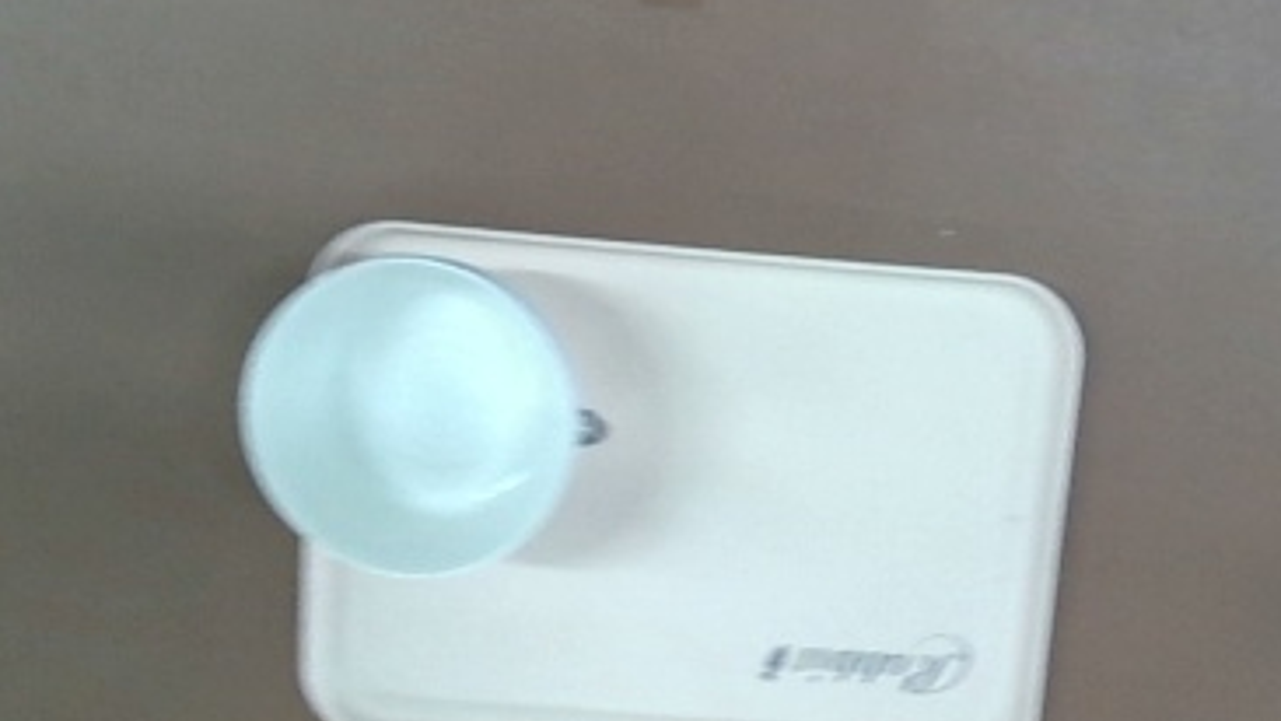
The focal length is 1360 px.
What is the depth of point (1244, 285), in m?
0.550
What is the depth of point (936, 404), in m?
0.552
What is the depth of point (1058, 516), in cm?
56.4
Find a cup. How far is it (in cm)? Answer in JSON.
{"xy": [411, 418], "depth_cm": 52.9}
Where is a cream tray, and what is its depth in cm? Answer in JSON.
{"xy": [799, 512], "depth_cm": 55.9}
